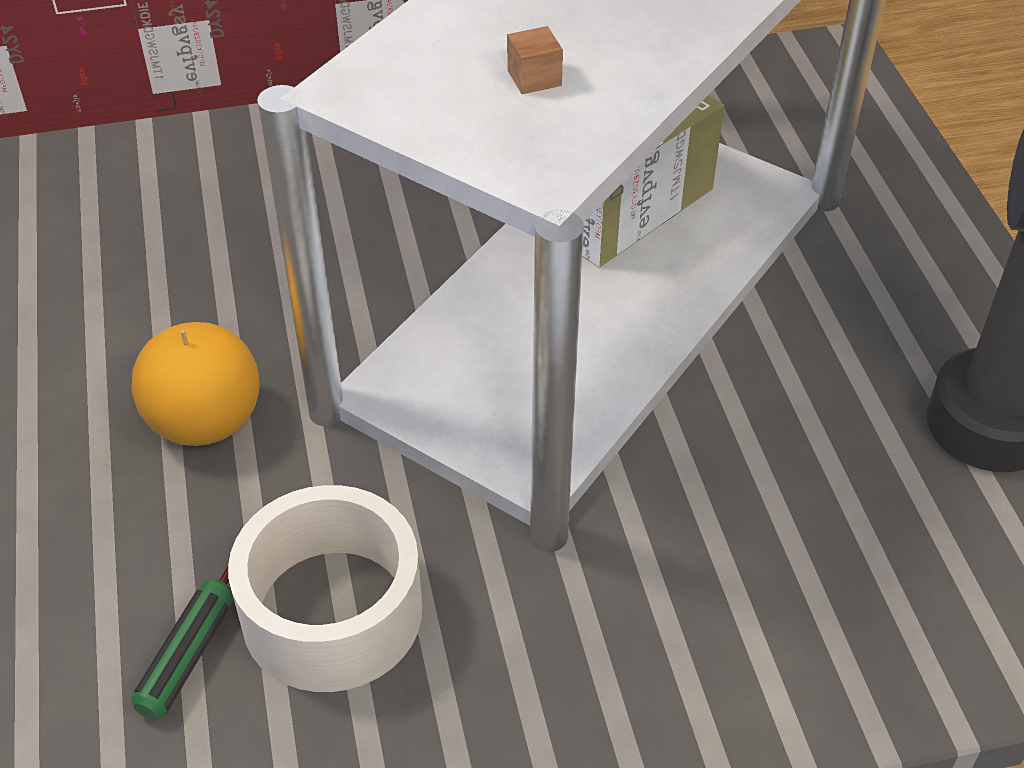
The range from the camera to the screwdriver at pixel (182, 648) is 0.706m.
Looking at the cube at pixel (534, 60) and the spot at pixel (833, 183), what sits nearer the lens is the cube at pixel (534, 60).
The z-distance from the camera to the spot at pixel (369, 213) is 0.953m.
Behind the spot at pixel (904, 402), at a greater camera distance, sits the spot at pixel (934, 67), by 1.576m.
From the viewpoint, the spot at pixel (995, 38) is farther than the spot at pixel (469, 38) by approximately 1.776m.
From the viewpoint of this photo, the spot at pixel (156, 395) is 0.775m away.
